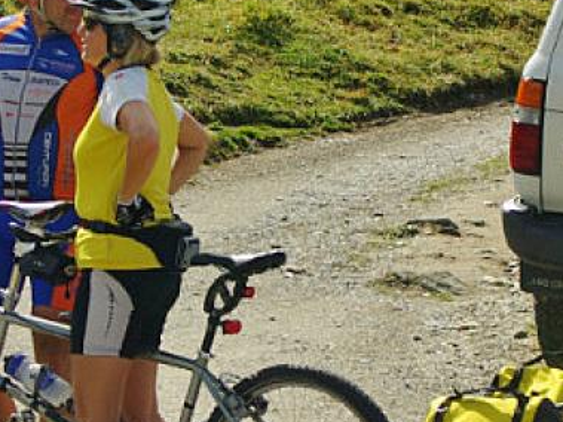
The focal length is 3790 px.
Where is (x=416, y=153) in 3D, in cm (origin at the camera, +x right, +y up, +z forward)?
(91, 39, 2562)

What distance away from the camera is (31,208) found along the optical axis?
1111 cm

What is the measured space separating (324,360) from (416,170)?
7832 millimetres

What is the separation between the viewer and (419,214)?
872 inches

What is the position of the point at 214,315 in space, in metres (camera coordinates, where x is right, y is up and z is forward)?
(-0.20, -0.31, 11.09)

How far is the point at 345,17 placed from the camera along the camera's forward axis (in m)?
31.5

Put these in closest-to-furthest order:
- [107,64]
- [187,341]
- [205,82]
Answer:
[107,64] < [187,341] < [205,82]

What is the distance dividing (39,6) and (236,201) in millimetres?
10791

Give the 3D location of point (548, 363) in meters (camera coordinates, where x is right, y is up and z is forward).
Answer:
(1.06, -0.60, 15.00)

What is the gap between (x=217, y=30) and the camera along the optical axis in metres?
29.4

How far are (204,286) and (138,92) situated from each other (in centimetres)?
855

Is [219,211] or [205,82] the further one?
[205,82]

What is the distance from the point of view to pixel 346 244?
20.9 meters

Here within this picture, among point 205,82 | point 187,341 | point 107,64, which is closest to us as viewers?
point 107,64

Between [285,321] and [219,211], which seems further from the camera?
[219,211]

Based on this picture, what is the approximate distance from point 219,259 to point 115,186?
368 millimetres

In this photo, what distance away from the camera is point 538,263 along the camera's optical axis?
1486 cm

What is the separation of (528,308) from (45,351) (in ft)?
21.3

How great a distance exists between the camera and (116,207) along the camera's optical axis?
10945 mm

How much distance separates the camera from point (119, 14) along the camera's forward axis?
35.4ft

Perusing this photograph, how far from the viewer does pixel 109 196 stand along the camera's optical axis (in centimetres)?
1094

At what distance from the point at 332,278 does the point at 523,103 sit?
16.5 ft

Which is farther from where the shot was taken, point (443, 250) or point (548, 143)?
point (443, 250)
